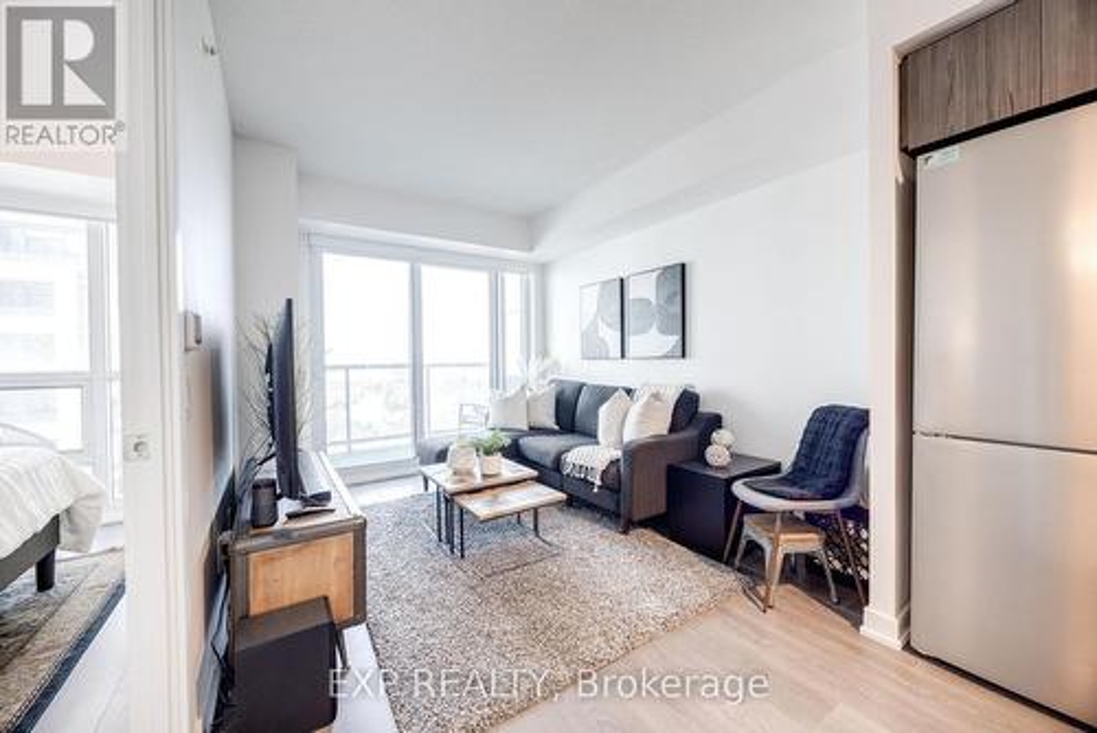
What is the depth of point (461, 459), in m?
2.84
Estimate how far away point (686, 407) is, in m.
3.26
